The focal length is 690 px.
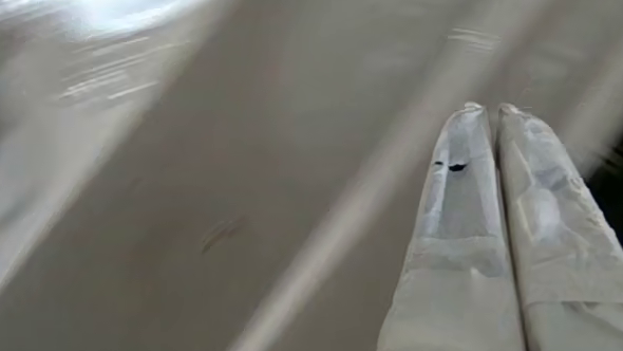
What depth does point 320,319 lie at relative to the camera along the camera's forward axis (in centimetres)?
28.2

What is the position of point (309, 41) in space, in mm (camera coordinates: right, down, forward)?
(0, -65, 336)

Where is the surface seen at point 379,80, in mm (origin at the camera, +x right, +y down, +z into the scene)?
(31, -43, 307)

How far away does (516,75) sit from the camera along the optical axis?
0.270 meters

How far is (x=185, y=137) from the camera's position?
360 mm

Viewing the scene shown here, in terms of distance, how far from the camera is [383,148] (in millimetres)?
292

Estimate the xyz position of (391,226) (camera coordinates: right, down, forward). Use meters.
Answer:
(0.033, 0.021, 0.277)

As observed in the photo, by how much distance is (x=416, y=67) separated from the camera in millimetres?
297

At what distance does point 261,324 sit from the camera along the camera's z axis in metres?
0.298

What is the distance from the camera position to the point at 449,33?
0.292 m

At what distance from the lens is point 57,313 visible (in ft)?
1.231

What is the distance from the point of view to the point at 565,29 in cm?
26.4
